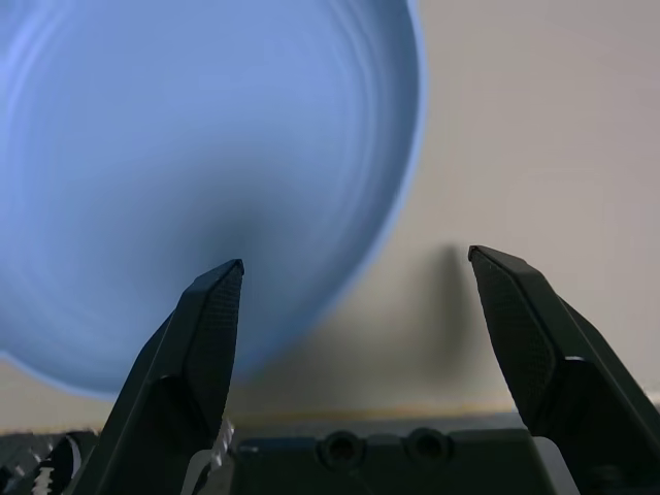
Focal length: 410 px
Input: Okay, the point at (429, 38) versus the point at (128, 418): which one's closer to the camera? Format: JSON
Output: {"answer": "point at (128, 418)"}
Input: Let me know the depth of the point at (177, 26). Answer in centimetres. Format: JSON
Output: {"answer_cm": 18.1}
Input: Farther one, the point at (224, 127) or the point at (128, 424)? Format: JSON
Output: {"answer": "point at (224, 127)"}
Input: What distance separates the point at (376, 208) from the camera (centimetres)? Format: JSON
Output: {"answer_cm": 15.5}
